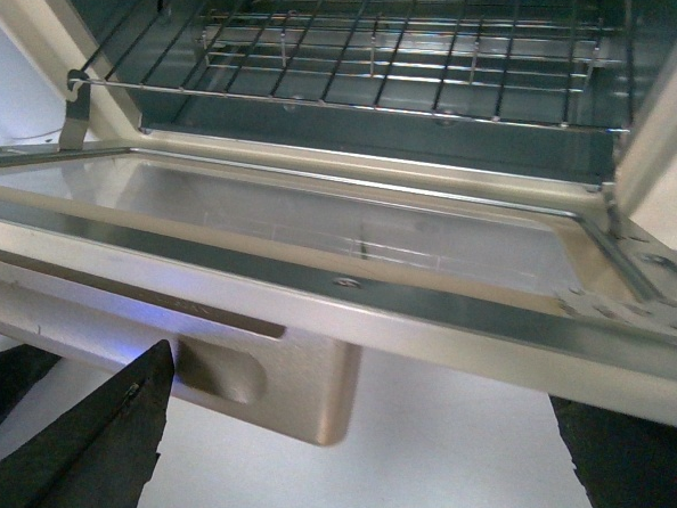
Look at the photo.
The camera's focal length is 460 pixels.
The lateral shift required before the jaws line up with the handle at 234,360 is 25 millimetres to the left.
